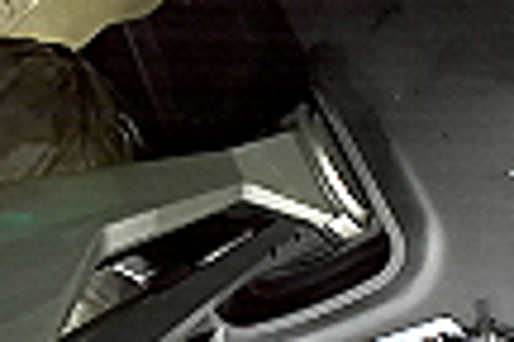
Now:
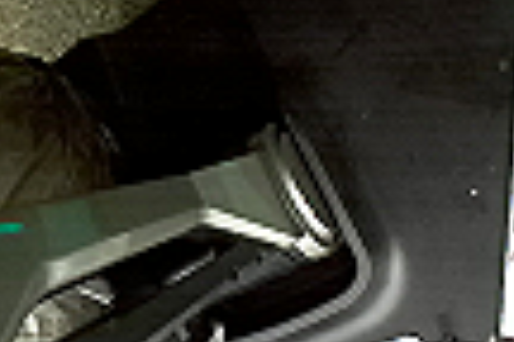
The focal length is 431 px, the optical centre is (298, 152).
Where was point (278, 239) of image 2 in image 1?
[311, 216]
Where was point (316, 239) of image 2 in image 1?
[349, 218]
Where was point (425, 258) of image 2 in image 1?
[462, 240]
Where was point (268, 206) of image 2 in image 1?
[303, 182]
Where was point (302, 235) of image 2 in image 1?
[336, 214]
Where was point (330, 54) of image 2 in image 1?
[363, 33]
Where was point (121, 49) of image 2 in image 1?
[149, 35]
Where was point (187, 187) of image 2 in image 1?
[227, 163]
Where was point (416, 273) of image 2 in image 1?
[452, 254]
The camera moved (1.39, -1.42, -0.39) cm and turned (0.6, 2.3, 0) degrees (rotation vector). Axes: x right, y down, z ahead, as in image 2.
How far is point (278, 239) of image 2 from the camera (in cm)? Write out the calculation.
In image 1: (311, 216)
Lens distortion: small
Without the rotation = (311, 216) rotated by (-0.6, -2.3, 0) degrees = (294, 221)
Parallax in y = 221 - 239 = -18 px
Pixels from centre = 221 - 152 = 69 px
Depth = (focal length · move down - pixels from centre · move ahead) / parallax = (431 · (-1.42) - 69 · (-0.39)) / (-18) = (-612.02 - (-26.91)) / (-18) = -585.11 / (-18) = 32.5 cm
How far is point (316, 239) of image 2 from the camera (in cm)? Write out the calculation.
In image 1: (349, 218)
Lens distortion: small
Without the rotation = (349, 218) rotated by (-0.6, -2.3, 0) degrees = (332, 222)
Parallax in y = 222 - 239 = -17 px
Pixels from centre = 222 - 152 = 70 px
Depth = (focal length · move down - pixels from centre · move ahead) / parallax = (431 · (-1.42) - 70 · (-0.39)) / (-17) = (-612.02 - (-27.3)) / (-17) = -584.72 / (-17) = 34.4 cm
